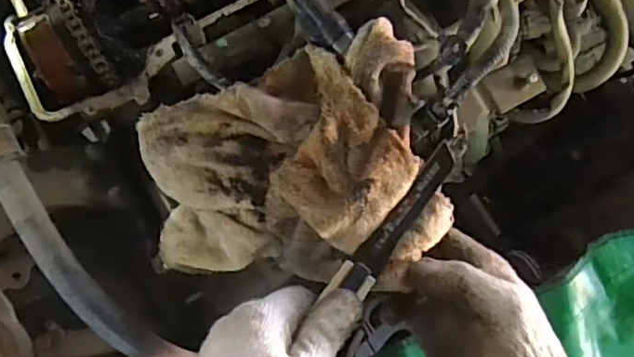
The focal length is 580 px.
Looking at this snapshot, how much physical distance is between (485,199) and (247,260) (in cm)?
64.0

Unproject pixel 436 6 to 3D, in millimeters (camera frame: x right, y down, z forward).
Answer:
(106, -152, 509)

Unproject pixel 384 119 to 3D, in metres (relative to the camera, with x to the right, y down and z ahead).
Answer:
(0.045, -0.040, 0.386)

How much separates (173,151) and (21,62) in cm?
19.6

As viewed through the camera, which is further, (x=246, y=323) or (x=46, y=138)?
(x=46, y=138)

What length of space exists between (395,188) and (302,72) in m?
0.112

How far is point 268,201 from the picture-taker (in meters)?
0.402

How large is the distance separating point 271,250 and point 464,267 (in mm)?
144

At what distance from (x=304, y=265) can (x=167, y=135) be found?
13.6 centimetres

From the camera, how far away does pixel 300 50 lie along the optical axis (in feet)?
1.382

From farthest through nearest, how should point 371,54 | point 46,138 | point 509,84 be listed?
point 46,138 → point 509,84 → point 371,54

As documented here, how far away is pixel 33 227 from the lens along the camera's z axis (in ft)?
1.391

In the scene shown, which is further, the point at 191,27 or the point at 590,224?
the point at 590,224

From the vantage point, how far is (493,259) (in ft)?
1.323

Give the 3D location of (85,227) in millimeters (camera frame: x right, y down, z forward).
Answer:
(-252, 53, 628)

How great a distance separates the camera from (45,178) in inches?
19.66

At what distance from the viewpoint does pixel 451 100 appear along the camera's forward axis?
372mm

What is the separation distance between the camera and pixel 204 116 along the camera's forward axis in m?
0.427

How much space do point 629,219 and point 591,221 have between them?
0.168ft

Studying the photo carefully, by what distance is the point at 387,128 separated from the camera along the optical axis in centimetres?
38.5

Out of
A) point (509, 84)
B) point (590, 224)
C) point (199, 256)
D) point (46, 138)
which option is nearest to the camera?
point (199, 256)

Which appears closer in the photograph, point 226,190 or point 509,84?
point 226,190

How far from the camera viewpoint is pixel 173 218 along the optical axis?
1.439ft
